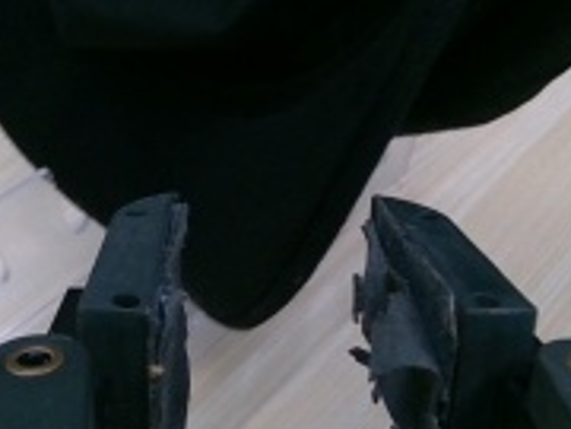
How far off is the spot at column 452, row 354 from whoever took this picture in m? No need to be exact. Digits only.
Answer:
0.08
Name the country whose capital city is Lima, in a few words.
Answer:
Peru
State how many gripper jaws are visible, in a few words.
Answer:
Two jaws
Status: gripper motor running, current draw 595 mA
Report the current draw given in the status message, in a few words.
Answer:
595 mA
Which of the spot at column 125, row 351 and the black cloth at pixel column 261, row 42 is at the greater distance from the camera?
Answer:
black cloth at pixel column 261, row 42
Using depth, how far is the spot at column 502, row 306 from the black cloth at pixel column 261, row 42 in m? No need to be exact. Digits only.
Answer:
0.10
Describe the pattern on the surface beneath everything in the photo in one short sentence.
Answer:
It has a pale, streaky wood-grain pattern.
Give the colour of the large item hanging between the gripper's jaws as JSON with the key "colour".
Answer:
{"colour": "black"}
